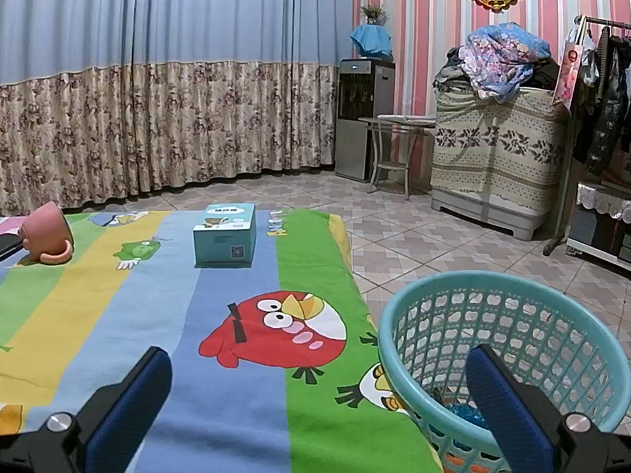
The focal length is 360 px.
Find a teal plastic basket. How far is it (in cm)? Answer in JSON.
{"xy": [538, 325], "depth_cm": 35.7}
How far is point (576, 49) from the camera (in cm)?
128.7
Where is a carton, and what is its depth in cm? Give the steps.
Position in the image: (223, 235)
Edge pixels: (192, 236), (256, 235)
Span in pixels = √((256 − 192)² + (236 − 235)²) = 64 px
Actual span ≈ 7.9 cm
Depth = focal length × actual span / span in pixels = 360 × 7.9 / 64 = 44.4 cm
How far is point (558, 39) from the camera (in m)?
1.675
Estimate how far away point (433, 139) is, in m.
2.524
